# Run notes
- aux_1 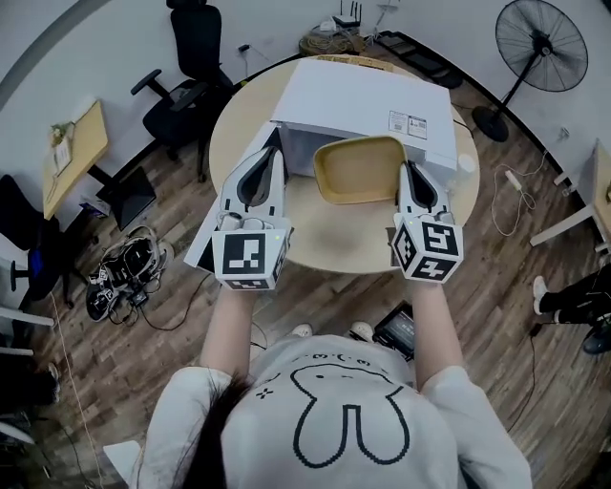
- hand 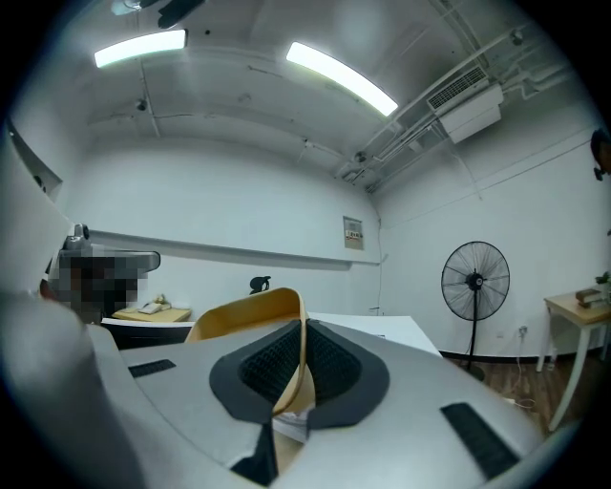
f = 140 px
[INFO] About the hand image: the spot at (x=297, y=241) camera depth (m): 1.89
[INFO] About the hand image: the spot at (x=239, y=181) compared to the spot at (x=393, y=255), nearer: spot at (x=239, y=181)
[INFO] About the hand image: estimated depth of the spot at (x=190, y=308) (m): 1.29
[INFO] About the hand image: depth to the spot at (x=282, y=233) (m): 1.83
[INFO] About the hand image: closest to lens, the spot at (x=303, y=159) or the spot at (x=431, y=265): spot at (x=431, y=265)
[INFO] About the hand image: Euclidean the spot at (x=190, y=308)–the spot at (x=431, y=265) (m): 3.20
